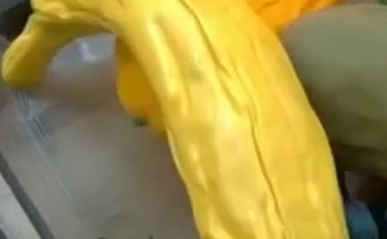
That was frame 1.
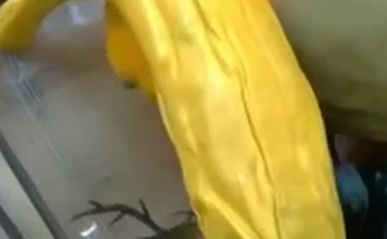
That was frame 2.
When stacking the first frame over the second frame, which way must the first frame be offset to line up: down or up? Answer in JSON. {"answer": "up"}
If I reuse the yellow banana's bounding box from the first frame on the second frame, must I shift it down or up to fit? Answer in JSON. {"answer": "up"}
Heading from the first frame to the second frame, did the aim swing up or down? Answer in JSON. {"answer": "down"}
